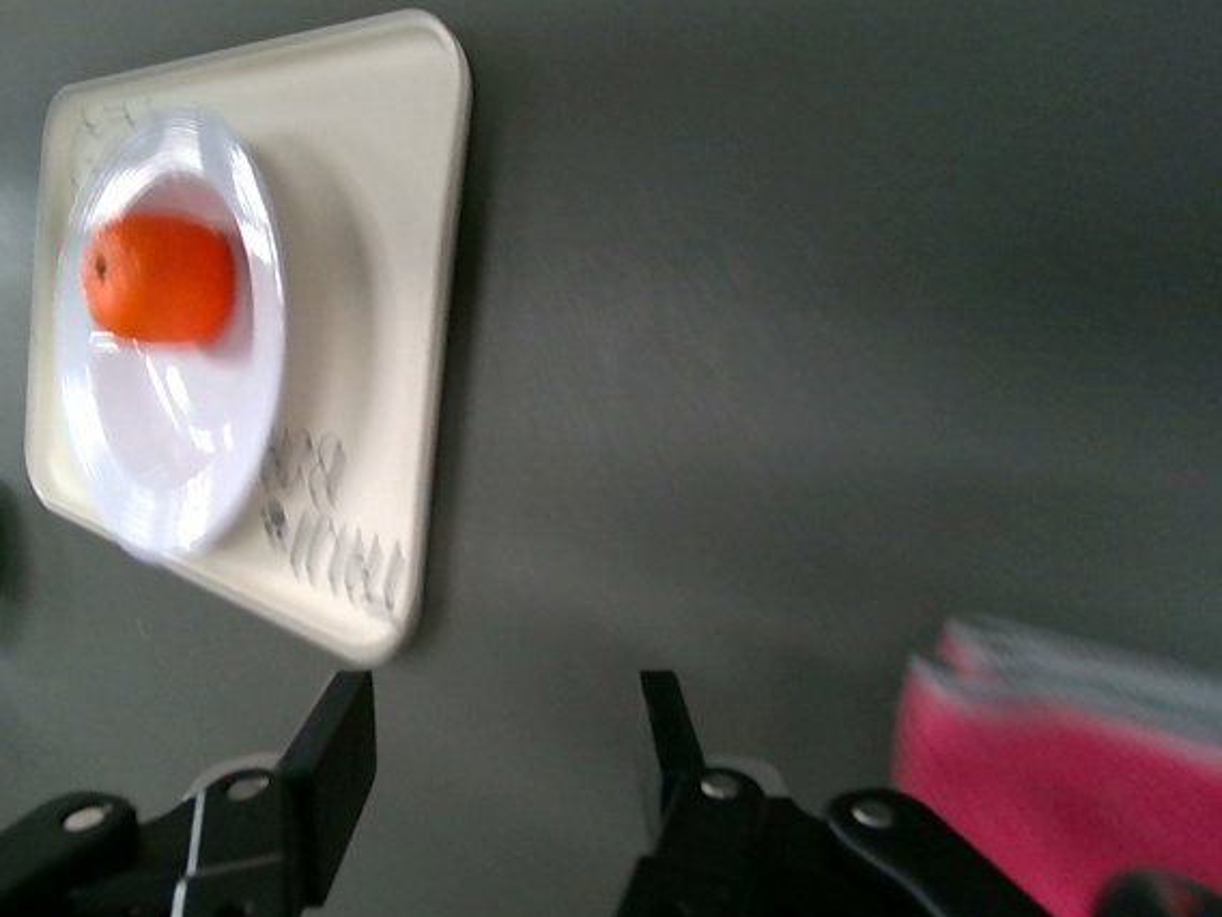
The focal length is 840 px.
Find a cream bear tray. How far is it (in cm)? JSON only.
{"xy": [384, 192], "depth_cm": 35.6}
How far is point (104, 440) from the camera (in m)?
0.515
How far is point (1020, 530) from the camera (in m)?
0.211
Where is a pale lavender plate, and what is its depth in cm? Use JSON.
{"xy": [168, 450], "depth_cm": 46.9}
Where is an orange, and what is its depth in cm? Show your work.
Location: (160, 276)
Edges: (156, 344), (162, 211)
Span in pixels = √((162 − 156)² + (344 − 211)²) = 133 px
Real span ≈ 6.4 cm
Depth = focal length × real span ÷ span in pixels = 840 × 6.4 ÷ 133 = 40.4 cm
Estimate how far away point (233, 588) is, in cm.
42.6
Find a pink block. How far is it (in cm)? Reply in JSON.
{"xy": [1050, 773], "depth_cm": 19.2}
